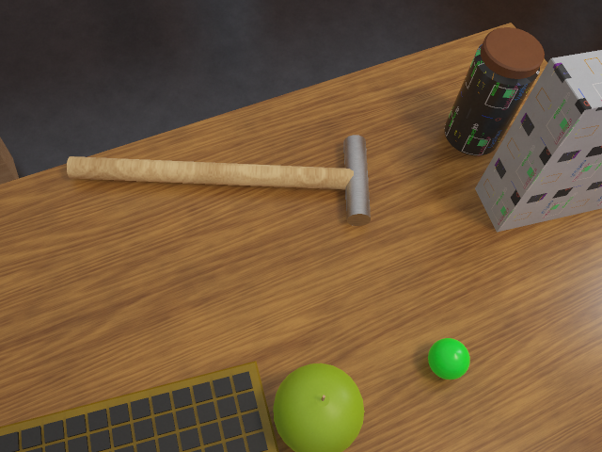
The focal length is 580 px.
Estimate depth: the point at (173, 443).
52.0 cm.
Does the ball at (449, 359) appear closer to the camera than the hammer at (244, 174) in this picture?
Yes.
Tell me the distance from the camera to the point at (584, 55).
52.5 cm.
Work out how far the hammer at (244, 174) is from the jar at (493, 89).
28.6 cm.
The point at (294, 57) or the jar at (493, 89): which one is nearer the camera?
The jar at (493, 89).
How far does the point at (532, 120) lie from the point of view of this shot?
56.4 cm.
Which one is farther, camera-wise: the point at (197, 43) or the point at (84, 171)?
The point at (197, 43).
